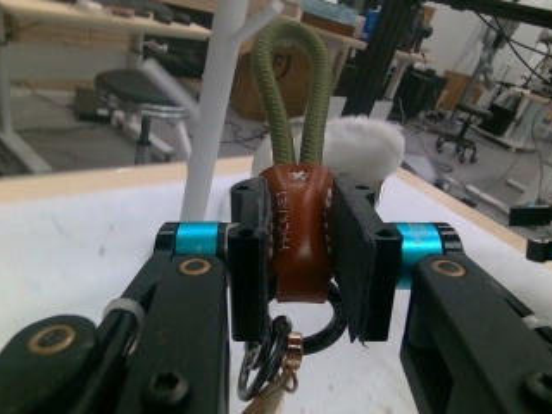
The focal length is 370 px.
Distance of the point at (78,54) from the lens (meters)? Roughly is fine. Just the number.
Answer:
1.6
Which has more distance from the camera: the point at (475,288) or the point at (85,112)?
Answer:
point at (85,112)
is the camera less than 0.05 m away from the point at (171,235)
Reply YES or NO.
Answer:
NO
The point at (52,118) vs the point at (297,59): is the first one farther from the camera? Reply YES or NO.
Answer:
NO
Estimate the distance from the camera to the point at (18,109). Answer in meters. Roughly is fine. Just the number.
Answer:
1.8
